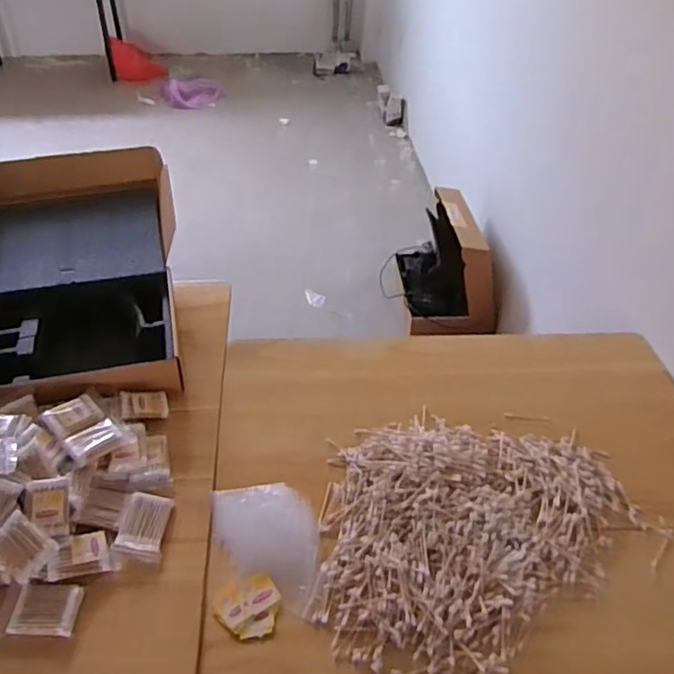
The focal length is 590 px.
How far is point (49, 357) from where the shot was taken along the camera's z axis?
3.511 feet

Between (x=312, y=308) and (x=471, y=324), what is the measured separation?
539 millimetres

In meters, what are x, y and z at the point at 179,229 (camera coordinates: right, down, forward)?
(-0.627, -0.428, 2.274)

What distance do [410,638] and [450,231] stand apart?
1.399 m

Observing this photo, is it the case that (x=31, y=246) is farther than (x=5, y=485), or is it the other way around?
(x=31, y=246)

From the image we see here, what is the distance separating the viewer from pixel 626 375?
1.112 meters

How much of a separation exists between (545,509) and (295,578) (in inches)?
14.52

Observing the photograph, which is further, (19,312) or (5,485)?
(19,312)

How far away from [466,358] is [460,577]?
1.572 feet

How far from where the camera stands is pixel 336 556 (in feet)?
2.592

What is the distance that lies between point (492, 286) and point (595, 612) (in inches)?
46.73

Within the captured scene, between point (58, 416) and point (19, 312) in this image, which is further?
point (19, 312)

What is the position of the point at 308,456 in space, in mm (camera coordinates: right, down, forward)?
(-47, 185, 922)

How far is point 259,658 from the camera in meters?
0.706

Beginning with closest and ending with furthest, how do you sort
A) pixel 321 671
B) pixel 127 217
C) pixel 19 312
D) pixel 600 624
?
pixel 321 671 < pixel 600 624 < pixel 19 312 < pixel 127 217

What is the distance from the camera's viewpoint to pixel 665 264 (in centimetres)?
124.7

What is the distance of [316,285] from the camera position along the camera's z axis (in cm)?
215.5

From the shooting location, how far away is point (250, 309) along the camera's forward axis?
198.2 centimetres

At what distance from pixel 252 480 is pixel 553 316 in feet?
3.523

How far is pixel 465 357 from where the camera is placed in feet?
3.837

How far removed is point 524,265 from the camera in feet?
5.860

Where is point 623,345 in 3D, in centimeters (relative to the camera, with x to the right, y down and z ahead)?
(53.0, 1.3, 114.6)

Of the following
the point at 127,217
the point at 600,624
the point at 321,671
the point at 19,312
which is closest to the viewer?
the point at 321,671
